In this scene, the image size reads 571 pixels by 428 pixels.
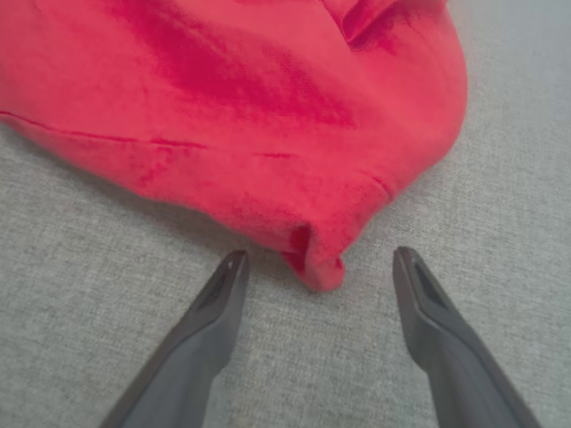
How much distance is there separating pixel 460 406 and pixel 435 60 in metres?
0.139

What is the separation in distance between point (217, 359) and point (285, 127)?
76 mm

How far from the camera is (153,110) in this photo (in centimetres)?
12.8

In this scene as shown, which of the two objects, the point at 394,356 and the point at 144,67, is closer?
the point at 394,356

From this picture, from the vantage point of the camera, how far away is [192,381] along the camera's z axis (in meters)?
0.071

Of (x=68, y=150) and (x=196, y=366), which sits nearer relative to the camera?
(x=196, y=366)

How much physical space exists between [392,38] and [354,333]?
0.126m

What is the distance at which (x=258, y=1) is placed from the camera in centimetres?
14.3

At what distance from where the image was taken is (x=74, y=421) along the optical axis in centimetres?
9.4

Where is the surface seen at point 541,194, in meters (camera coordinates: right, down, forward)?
(0.100, -0.008, 0.135)

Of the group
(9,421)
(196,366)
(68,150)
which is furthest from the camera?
(68,150)

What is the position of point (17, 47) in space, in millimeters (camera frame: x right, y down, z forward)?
(-90, -56, 130)

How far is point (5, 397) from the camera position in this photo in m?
0.096

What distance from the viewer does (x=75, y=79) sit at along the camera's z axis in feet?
0.427

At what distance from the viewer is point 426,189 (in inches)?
5.12

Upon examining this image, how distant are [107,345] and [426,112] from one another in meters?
0.134

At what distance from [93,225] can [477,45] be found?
19.5 cm

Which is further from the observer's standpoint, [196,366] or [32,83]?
[32,83]

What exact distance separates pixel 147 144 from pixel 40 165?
0.037 m

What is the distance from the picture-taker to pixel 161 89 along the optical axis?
0.435 ft

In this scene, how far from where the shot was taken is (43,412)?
9.5cm

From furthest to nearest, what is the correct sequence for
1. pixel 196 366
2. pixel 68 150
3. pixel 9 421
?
pixel 68 150 > pixel 9 421 > pixel 196 366

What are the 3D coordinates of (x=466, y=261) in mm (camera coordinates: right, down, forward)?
(61, 16, 118)
